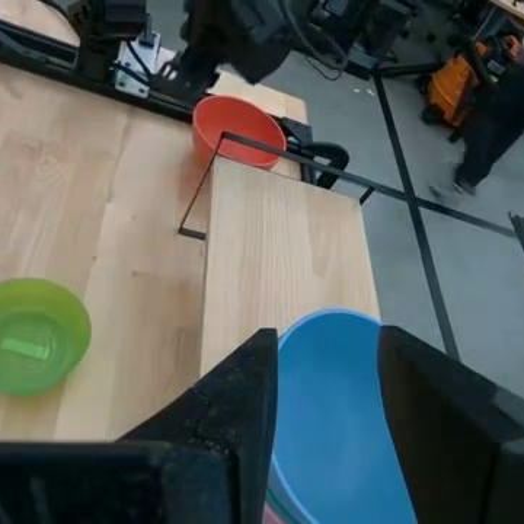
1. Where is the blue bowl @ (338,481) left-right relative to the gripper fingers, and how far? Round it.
3 cm to the right, roughly.
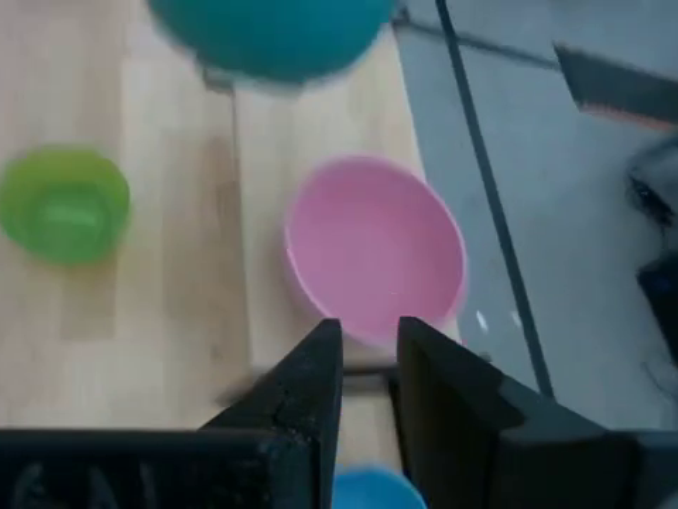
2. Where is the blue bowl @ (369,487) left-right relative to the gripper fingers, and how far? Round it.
4 cm to the right, roughly.
